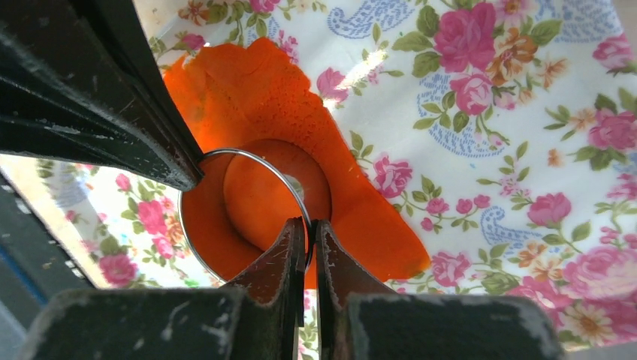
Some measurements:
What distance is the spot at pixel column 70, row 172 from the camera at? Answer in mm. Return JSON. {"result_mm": 222}
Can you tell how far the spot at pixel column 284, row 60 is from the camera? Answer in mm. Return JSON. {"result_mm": 152}
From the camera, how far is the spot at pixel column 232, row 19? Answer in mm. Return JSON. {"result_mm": 155}
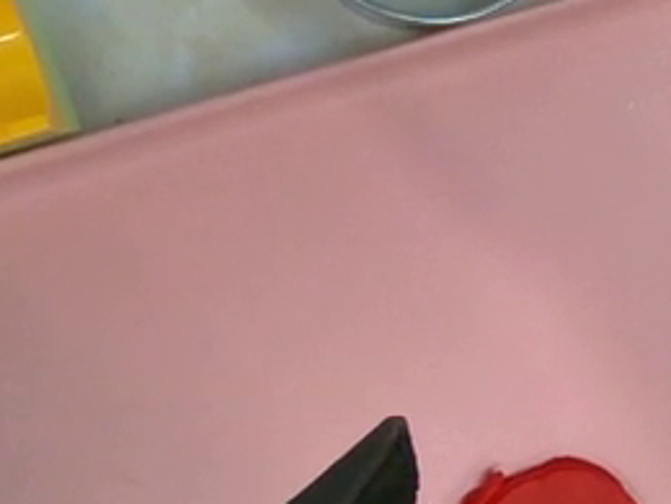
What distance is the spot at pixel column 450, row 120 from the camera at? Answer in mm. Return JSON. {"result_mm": 291}
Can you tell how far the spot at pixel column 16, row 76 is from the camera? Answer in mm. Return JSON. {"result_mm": 248}
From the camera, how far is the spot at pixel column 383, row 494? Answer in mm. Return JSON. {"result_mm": 125}
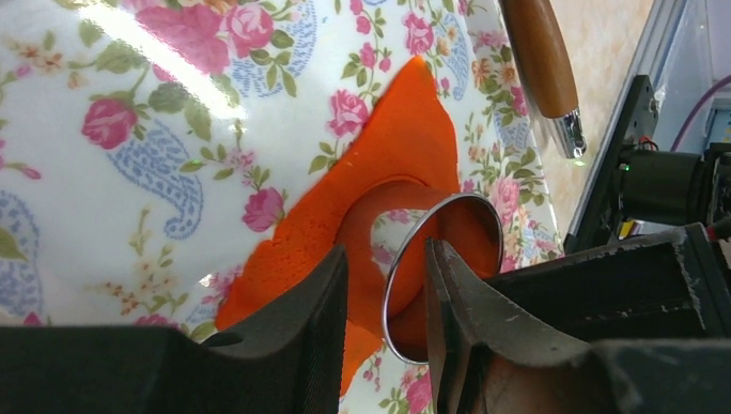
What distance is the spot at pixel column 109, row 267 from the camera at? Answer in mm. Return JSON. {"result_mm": 133}
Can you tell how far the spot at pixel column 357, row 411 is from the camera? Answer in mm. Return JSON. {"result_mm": 215}
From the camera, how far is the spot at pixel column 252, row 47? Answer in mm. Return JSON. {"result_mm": 149}
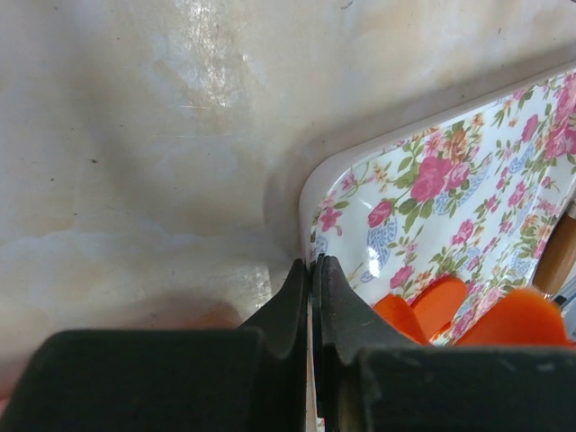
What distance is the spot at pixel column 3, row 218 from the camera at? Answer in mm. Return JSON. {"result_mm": 91}
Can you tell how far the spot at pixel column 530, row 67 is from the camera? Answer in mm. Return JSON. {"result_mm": 177}
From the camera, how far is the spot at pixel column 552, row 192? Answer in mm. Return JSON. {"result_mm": 260}
